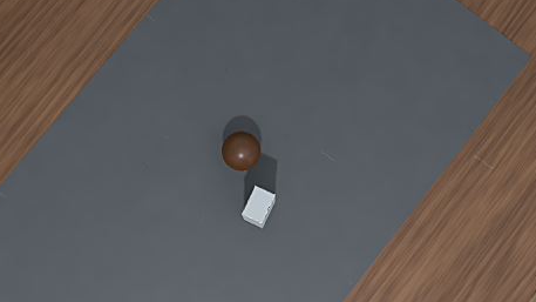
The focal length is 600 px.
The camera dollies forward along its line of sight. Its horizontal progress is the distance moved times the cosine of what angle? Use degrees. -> 78°
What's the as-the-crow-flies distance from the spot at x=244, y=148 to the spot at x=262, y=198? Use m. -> 0.058 meters
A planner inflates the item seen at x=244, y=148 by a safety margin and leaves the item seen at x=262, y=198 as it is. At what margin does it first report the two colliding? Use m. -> 0.023 meters
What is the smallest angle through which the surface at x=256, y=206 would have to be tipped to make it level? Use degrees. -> 0°
